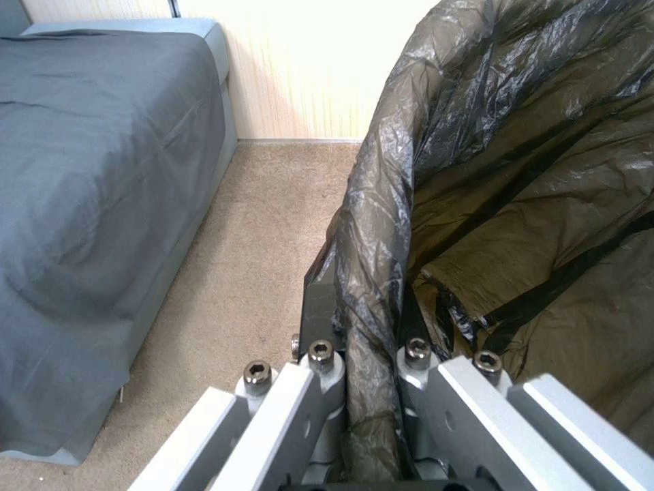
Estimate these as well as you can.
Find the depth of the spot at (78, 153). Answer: Roughly 48.4cm.
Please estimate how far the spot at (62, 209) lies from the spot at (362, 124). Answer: Roughly 79.2cm.
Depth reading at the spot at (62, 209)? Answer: Roughly 42.5cm.
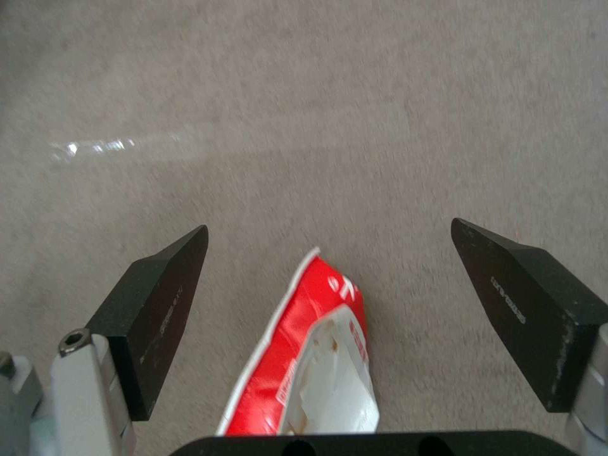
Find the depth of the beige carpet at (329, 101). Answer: Roughly 38.9cm.
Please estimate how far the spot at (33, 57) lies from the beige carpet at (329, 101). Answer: Roughly 64.5cm.
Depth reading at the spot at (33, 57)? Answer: Roughly 62.2cm.
